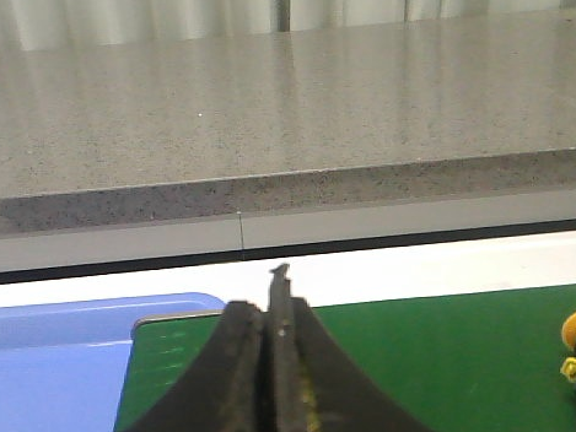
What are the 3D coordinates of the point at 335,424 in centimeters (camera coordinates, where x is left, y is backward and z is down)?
(-0.6, -7.4, 2.5)

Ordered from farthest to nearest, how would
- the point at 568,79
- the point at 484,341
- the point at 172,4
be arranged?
1. the point at 172,4
2. the point at 568,79
3. the point at 484,341

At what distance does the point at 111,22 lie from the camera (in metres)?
1.078

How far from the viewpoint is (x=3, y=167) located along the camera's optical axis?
0.612 metres

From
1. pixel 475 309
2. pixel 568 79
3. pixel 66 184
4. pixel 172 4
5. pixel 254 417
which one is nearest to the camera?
pixel 254 417

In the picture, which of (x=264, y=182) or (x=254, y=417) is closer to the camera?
(x=254, y=417)

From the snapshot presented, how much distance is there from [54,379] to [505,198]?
44.5cm

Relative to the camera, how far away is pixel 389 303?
1.406 ft

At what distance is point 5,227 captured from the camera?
1.836ft

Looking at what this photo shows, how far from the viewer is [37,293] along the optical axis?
1.858ft

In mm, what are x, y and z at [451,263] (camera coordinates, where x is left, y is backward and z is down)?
(-156, -585, 45)

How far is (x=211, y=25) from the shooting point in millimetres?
1110

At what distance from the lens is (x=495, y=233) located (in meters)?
0.630

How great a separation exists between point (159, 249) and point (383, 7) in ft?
2.413

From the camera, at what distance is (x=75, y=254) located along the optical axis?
0.582 meters

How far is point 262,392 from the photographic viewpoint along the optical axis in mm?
97

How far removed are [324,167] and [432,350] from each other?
0.237 meters

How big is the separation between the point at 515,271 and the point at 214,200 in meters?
0.287

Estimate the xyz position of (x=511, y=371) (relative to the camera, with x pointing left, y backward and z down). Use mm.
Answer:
(-132, -368, 92)

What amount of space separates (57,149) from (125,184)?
143 mm

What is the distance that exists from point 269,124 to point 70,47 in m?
0.607

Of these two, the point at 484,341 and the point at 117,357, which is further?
the point at 117,357

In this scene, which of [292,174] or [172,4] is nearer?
[292,174]
